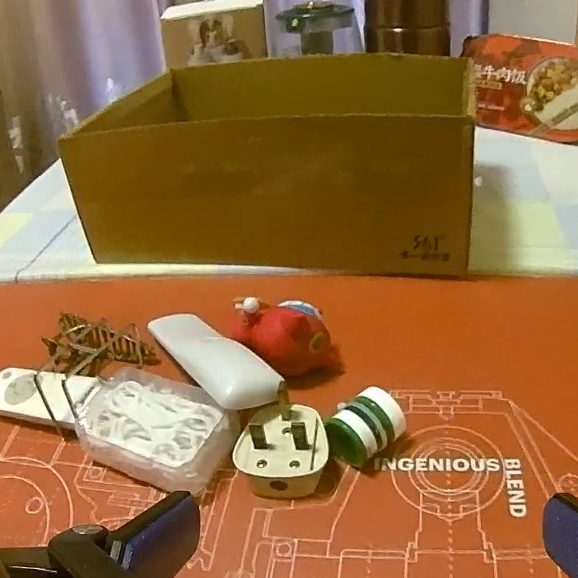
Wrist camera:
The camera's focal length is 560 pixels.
**Question:** Can you tell me whether the green-and-white spool or the cardboard box at column 308, row 161 is smaller in real life?
**Answer:** The green-and-white spool

**Question:** Which way in the image, up or down, should the robot move the cardboard box at column 308, row 161 to put it at the green-and-white spool?
**Answer:** Down

